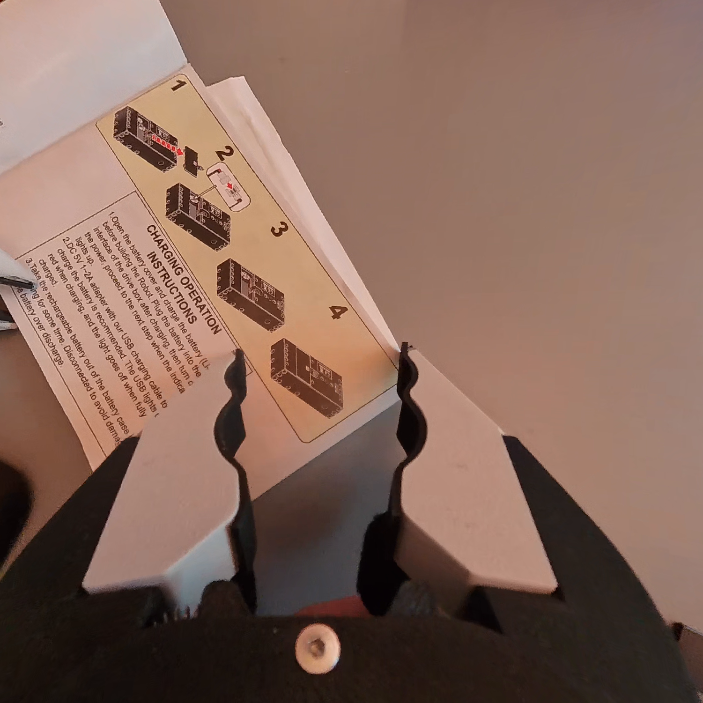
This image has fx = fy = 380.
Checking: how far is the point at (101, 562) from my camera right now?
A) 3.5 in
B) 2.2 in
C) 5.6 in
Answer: B)
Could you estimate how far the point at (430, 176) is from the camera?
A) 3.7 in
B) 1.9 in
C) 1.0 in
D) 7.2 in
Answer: D)
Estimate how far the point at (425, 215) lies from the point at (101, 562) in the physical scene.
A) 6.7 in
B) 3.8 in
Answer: A)
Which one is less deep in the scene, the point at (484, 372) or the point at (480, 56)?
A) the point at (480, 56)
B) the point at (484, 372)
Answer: B)
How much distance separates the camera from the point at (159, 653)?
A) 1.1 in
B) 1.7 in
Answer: B)
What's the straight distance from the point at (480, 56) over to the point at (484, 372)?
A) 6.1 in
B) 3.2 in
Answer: A)
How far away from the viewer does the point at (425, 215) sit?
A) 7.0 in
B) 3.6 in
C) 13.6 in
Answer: A)
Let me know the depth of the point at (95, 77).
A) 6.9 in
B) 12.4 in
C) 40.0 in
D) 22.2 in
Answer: A)
